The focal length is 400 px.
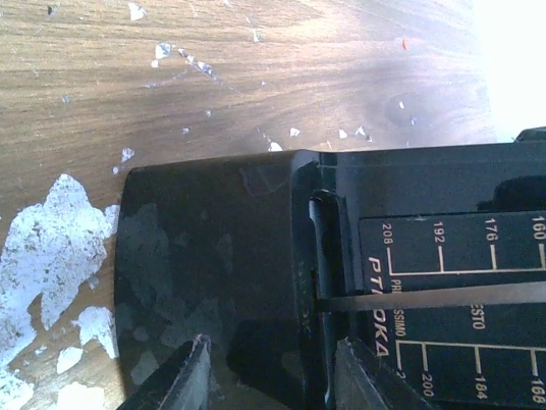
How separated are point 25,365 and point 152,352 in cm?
3.3

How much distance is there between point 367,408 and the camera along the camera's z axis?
67 millimetres

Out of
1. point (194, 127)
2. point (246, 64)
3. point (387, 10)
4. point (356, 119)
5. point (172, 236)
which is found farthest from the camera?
point (387, 10)

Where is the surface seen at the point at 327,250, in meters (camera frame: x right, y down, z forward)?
(0.013, 0.011, 0.098)

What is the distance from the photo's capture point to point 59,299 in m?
0.11

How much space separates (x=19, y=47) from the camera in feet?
0.37

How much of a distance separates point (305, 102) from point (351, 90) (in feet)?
0.19

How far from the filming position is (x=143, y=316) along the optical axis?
0.12 metres

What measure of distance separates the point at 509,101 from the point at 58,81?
65.0cm

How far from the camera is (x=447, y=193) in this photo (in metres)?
0.09

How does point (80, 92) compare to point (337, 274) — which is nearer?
point (337, 274)

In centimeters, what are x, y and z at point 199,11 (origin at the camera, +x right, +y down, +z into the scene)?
(-3.1, -8.0, 16.8)

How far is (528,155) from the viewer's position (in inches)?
3.44

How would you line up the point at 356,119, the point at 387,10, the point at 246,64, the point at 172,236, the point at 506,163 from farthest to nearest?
the point at 387,10
the point at 356,119
the point at 246,64
the point at 172,236
the point at 506,163

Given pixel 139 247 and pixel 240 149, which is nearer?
pixel 139 247

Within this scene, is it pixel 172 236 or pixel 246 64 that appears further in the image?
pixel 246 64

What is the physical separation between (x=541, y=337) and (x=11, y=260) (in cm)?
12.7

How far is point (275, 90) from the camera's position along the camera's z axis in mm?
201

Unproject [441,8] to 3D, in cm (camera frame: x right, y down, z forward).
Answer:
(18.5, -21.5, 44.5)

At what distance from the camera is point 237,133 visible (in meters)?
0.18

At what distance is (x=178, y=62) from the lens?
0.16 meters

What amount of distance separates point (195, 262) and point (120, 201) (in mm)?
41
